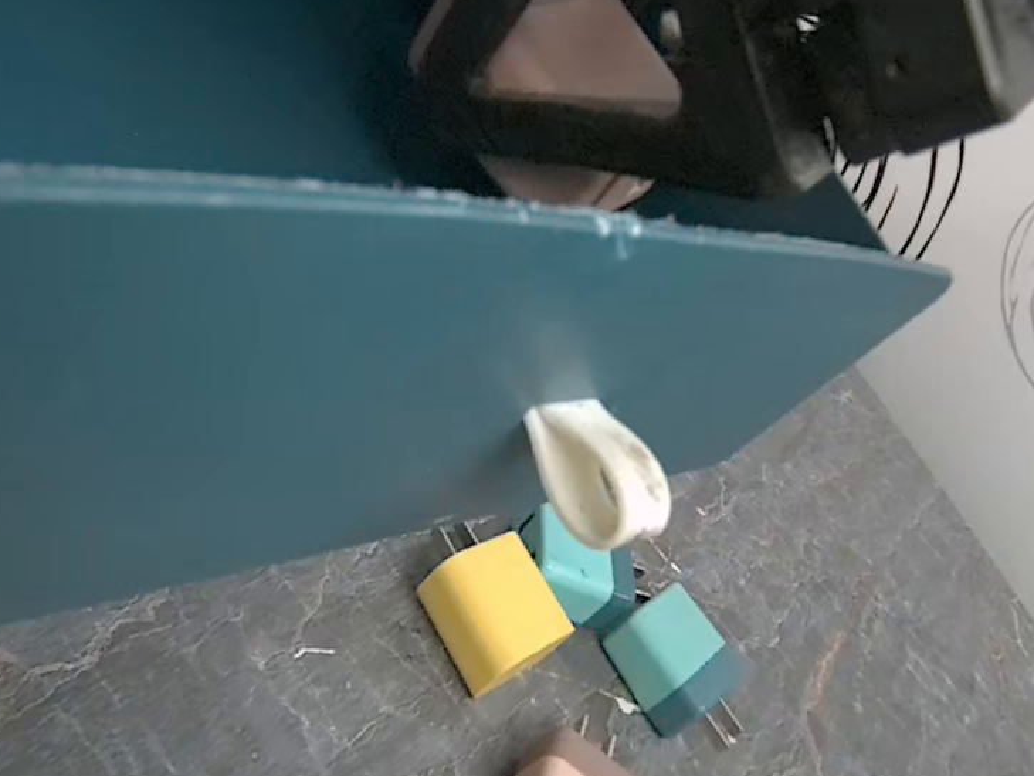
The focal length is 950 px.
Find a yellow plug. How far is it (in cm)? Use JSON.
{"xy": [488, 597], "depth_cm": 33.3}
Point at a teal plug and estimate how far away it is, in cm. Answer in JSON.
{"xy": [668, 651], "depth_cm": 37.6}
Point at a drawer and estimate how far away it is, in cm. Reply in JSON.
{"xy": [138, 326], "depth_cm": 7.7}
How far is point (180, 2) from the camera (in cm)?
19.2
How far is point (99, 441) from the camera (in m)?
0.087
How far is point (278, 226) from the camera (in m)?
0.075
